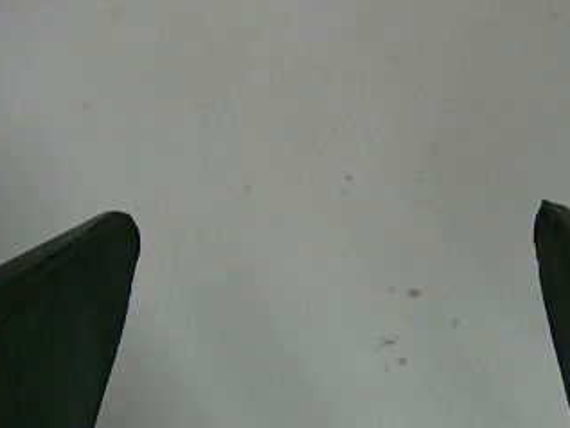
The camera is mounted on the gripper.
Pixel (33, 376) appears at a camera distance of 0.111 meters.
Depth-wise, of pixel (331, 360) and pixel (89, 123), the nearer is pixel (331, 360).
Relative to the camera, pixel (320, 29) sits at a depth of 0.407 meters.
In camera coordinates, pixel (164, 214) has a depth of 0.399 meters.
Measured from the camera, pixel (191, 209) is 0.397 meters away.
